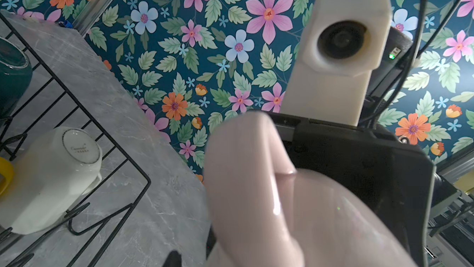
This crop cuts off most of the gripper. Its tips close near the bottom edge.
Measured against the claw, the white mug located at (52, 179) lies left.
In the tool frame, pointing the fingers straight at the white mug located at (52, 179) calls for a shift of 17.1 centimeters to the left and 6.9 centimeters down.
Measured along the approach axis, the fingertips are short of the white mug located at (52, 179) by 13.7 centimeters.
